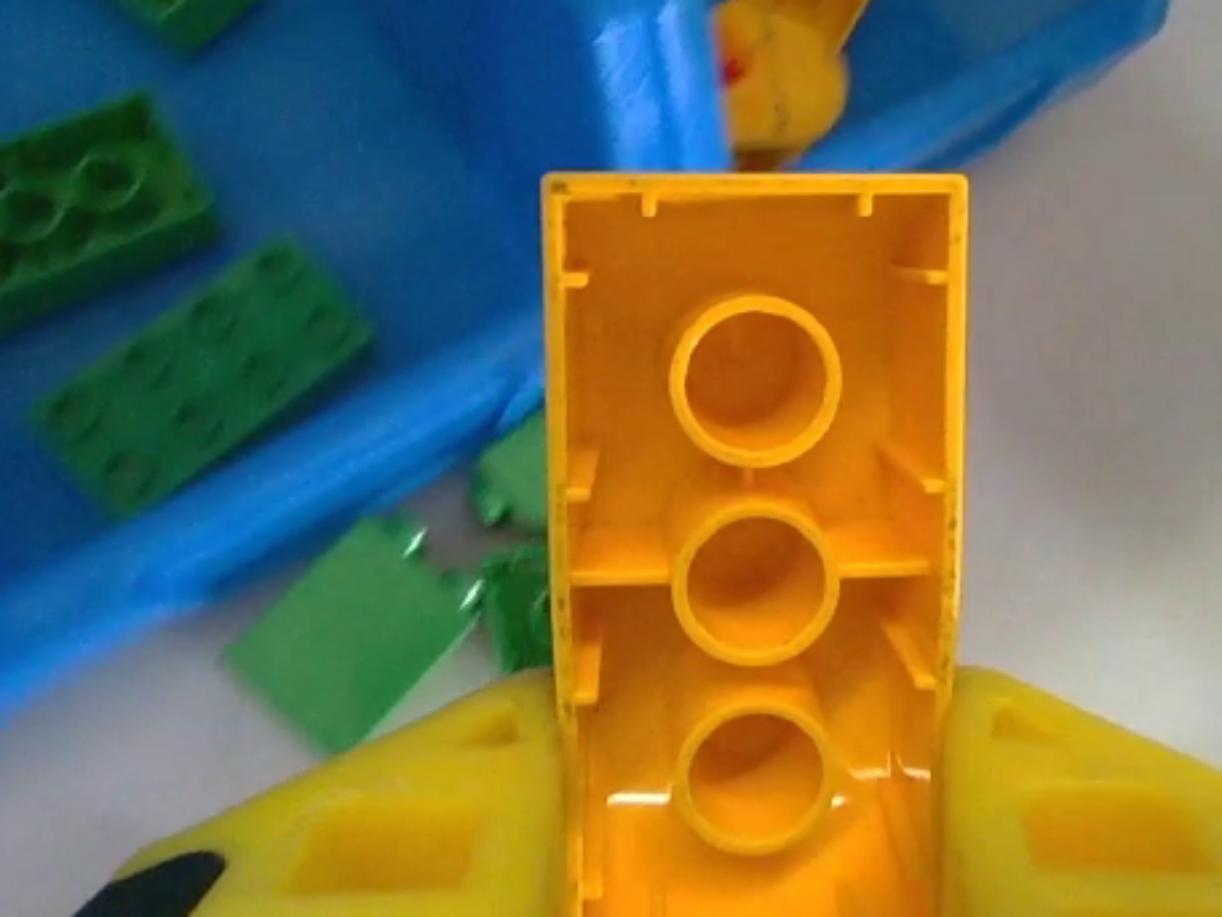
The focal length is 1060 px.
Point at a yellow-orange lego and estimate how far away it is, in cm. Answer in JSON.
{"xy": [758, 330], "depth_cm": 8.1}
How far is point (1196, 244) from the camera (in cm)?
32.6
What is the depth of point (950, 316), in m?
0.078
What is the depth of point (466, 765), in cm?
7.5
